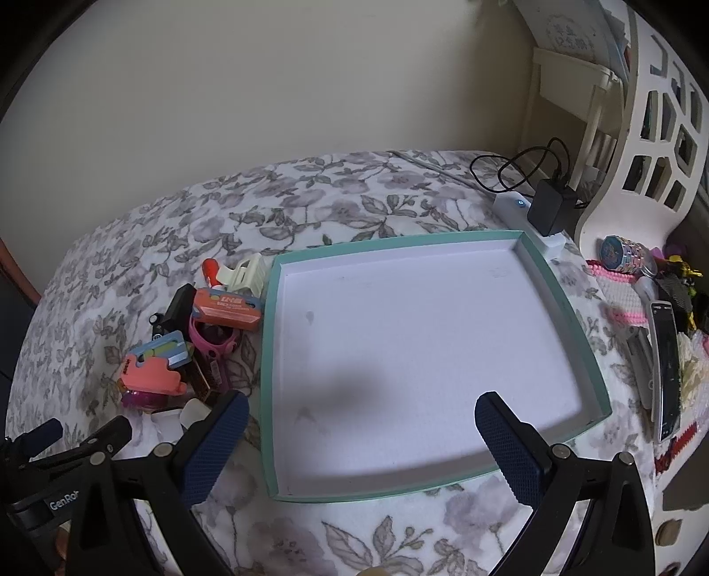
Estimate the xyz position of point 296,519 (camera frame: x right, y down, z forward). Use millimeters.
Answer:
(-49, 162, 162)

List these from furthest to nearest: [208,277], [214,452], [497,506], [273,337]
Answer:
1. [208,277]
2. [273,337]
3. [497,506]
4. [214,452]

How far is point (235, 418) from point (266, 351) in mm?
131

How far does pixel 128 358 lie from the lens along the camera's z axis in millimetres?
187

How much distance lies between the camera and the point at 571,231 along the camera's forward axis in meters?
0.319

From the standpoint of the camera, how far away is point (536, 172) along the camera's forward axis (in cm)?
42.0

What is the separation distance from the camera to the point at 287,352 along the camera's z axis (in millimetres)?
243

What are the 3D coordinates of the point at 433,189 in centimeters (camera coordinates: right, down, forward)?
(11.3, -18.6, 37.5)

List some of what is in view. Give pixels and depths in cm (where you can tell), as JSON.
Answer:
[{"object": "black charger", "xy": [552, 208], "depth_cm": 24.0}, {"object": "shallow green-rimmed tray", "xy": [266, 355], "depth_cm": 21.7}, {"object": "remote", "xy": [667, 368]}, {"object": "white headboard", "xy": [652, 146]}, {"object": "cream clip", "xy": [248, 270], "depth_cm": 26.8}]

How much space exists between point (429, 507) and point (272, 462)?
0.405 ft

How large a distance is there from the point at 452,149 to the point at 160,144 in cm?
65.6

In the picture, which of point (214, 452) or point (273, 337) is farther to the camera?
point (273, 337)

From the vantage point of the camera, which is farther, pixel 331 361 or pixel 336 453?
pixel 331 361

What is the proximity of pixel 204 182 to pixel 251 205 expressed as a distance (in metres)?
0.218

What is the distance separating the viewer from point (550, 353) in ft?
0.718

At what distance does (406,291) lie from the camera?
27.1 centimetres

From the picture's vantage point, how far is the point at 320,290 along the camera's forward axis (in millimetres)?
280

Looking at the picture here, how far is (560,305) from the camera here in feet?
0.751
